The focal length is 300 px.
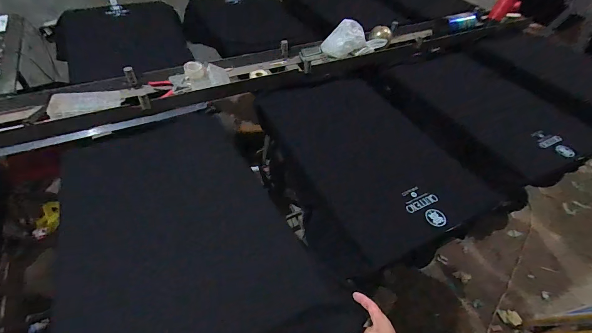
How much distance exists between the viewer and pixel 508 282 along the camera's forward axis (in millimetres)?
1511

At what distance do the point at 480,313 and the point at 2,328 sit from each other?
2108 mm

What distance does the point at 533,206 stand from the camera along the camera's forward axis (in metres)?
1.842

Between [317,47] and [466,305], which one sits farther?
[466,305]

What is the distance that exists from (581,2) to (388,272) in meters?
2.083

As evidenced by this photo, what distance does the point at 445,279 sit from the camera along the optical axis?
1.483 metres

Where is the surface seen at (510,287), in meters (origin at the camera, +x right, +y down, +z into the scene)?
(1.088, 0.614, 1.506)

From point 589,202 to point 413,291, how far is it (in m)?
1.599

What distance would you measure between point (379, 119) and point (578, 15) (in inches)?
78.00

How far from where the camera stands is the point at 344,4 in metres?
2.024

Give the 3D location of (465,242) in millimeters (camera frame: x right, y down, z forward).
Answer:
(976, 436, 1710)

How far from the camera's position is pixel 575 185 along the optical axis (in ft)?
6.773

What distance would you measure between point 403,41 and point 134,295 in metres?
1.377

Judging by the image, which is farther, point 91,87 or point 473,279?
point 473,279

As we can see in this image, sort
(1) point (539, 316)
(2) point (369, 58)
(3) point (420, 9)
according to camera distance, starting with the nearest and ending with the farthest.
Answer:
(2) point (369, 58), (1) point (539, 316), (3) point (420, 9)

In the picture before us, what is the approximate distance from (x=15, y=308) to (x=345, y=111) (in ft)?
5.322

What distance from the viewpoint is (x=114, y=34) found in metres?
1.252

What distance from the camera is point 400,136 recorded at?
94.9cm

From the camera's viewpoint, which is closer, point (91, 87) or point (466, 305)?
point (91, 87)

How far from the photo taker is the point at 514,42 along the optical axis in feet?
4.533

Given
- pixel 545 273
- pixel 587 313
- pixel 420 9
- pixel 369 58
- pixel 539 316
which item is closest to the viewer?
pixel 369 58

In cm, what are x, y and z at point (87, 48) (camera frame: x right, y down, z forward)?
(-81.3, -46.2, 115.9)

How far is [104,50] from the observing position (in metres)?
1.197
